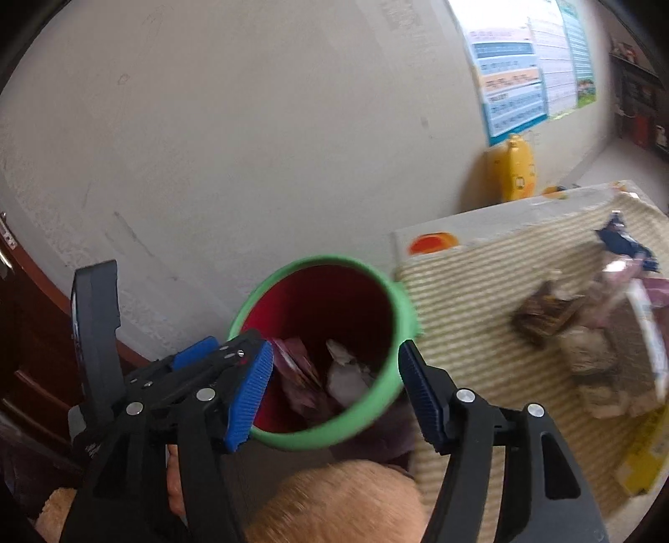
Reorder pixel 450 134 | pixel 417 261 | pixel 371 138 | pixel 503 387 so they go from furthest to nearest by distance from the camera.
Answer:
pixel 450 134 → pixel 371 138 → pixel 417 261 → pixel 503 387

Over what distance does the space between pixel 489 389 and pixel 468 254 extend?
6.61 inches

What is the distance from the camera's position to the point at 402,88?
0.371m

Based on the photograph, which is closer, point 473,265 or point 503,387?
point 503,387

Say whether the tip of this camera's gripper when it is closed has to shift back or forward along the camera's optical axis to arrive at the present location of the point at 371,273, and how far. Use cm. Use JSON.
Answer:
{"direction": "forward", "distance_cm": 16.4}

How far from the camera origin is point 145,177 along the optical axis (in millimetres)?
311

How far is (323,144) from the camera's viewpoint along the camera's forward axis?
15.70 inches

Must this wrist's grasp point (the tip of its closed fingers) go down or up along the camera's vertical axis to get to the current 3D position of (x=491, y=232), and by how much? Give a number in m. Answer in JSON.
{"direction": "up", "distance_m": 0.103}

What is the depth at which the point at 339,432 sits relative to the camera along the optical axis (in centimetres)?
18.9

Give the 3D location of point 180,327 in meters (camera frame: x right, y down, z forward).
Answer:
(-0.353, 0.104, 0.508)

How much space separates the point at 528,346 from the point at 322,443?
0.208 m

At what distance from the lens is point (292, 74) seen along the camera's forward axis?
0.304 meters

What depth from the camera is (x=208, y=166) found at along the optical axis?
13.71 inches

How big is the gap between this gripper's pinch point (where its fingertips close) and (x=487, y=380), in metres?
0.158

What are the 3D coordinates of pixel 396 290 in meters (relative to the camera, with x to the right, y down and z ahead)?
(0.066, 0.010, 0.271)

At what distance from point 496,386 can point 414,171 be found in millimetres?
453

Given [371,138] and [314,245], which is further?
[314,245]

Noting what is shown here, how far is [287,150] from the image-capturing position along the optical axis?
38.3cm

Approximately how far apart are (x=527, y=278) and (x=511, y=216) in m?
0.113

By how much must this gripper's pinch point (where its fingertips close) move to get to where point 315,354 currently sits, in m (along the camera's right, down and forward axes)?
(-0.034, 0.091, 0.313)

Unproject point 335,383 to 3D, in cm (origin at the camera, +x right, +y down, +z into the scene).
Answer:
(0.1, 14.2, 34.3)

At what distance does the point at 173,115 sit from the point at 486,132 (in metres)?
0.674

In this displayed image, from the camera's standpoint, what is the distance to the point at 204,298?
1.613ft

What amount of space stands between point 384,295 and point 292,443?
0.590ft

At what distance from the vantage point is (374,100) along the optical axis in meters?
0.373

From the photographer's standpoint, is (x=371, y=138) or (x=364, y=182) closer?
(x=371, y=138)

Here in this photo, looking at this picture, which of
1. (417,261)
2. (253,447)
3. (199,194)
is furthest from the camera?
(253,447)
